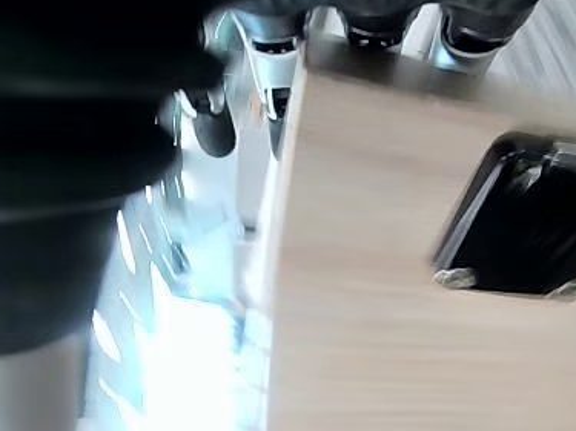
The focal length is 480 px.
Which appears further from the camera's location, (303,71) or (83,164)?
(303,71)

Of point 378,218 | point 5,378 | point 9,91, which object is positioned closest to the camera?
point 9,91

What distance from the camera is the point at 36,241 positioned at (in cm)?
7.7

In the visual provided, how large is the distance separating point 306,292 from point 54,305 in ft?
0.219

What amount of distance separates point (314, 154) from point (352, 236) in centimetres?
2.6

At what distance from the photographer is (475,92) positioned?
0.355 feet

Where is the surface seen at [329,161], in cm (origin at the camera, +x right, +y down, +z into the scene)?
(0.9, -1.2, 10.9)

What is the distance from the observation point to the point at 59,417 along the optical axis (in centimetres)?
10.8

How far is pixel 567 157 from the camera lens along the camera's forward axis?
0.367ft

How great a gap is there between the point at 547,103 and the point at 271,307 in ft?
0.275

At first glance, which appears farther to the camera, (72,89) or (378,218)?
(378,218)

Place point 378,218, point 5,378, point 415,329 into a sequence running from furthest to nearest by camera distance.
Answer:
1. point 415,329
2. point 378,218
3. point 5,378

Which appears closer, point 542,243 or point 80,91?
point 80,91

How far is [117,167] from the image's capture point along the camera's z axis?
0.230 ft

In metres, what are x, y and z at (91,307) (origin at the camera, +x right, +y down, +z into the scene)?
(-0.041, 0.019, 0.098)

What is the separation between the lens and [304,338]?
0.145 m

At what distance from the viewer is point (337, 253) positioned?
125mm

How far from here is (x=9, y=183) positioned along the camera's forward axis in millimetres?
66

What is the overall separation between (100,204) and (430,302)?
9.7 cm

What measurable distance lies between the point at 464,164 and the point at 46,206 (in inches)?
3.40

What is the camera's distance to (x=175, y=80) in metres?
0.061

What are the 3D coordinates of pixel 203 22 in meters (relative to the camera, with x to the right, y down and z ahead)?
(-0.011, -0.024, 0.063)

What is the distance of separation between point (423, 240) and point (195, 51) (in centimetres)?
8.2
